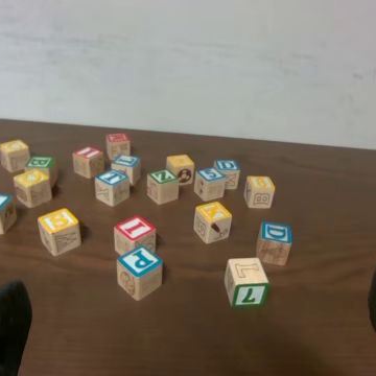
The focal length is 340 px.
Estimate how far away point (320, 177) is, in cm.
53.1
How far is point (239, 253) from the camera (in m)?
0.363
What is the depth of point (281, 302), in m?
0.312
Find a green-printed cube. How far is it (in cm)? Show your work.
Location: (246, 280)
Endpoints: (245, 258), (247, 306)
Size in the image = √((247 − 245)² + (306 − 258)²) = 48 px
Actual size ≈ 4.2 cm
Depth = focal length × actual size ÷ size in the image = 340 × 4.2 ÷ 48 = 29.8 cm
